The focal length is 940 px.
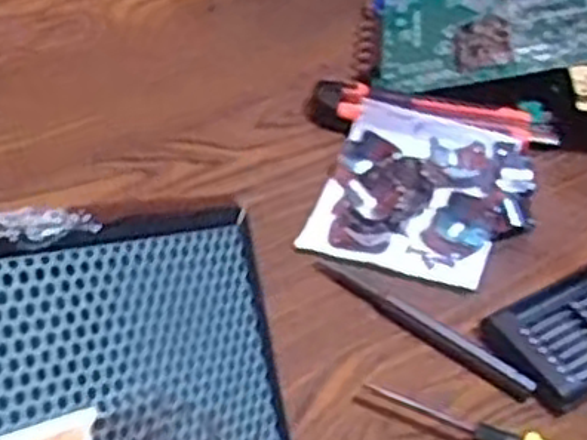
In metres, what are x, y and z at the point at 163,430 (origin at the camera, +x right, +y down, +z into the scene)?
(-0.030, 0.050, 0.225)

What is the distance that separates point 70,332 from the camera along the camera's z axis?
0.209m

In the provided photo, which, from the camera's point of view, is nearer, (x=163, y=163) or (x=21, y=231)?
(x=21, y=231)

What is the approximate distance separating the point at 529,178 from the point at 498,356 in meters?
0.143

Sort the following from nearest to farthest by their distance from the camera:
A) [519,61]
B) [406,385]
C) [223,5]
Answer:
[406,385] → [519,61] → [223,5]

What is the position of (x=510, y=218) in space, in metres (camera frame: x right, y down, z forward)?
(0.126, -0.001, 0.538)

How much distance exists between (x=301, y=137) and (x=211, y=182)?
0.067 meters

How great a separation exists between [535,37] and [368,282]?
0.222 meters

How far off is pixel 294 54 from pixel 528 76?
0.163m

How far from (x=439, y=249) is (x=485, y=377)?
0.089 metres

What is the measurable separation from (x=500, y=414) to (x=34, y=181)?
1.010ft

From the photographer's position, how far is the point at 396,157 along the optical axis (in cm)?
56.2

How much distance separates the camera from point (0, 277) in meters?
0.199

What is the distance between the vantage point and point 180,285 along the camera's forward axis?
9.45 inches

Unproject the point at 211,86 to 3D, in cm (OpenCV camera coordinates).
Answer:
(-5.4, -8.9, 63.9)

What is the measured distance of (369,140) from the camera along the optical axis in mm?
569

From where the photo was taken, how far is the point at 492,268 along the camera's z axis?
52.7 centimetres

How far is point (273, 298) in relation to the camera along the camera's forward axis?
0.506 meters

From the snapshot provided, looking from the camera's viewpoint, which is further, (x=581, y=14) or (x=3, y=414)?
(x=581, y=14)

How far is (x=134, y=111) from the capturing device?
620mm

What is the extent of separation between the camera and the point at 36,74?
0.644m

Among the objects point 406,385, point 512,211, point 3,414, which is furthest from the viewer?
point 512,211

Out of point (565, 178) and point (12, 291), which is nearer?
point (12, 291)
